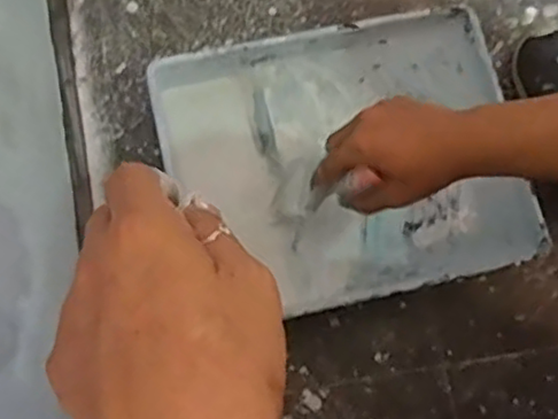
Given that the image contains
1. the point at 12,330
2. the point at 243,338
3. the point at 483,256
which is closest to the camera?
the point at 243,338

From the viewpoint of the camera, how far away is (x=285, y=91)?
0.78 metres

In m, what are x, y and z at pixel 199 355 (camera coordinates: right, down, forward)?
(-0.025, 0.045, 0.226)

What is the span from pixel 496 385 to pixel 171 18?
53.7 cm

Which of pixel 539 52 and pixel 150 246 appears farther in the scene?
pixel 539 52

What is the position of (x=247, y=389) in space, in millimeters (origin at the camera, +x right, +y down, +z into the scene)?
(-10, 55, 223)

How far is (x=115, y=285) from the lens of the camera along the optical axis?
24.6cm

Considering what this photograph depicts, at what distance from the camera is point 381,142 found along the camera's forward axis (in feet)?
1.85

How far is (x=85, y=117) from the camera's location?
799 mm

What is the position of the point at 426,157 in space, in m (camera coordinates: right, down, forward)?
(0.111, -0.039, 0.547)

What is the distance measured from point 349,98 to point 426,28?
0.11 m

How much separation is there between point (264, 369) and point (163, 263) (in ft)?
0.16

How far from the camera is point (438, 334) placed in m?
0.77

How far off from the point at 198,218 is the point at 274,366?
0.08 m

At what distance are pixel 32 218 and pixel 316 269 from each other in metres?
0.32

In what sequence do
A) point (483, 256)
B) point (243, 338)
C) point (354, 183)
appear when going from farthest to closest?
1. point (483, 256)
2. point (354, 183)
3. point (243, 338)

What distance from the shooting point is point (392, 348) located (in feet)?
2.50

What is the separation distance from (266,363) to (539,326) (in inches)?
24.03

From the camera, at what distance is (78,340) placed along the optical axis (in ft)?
0.81

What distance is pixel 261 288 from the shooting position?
0.835ft

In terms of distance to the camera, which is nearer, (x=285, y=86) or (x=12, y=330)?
(x=12, y=330)

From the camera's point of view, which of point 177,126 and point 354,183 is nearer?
point 354,183

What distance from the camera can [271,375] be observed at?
0.23 m
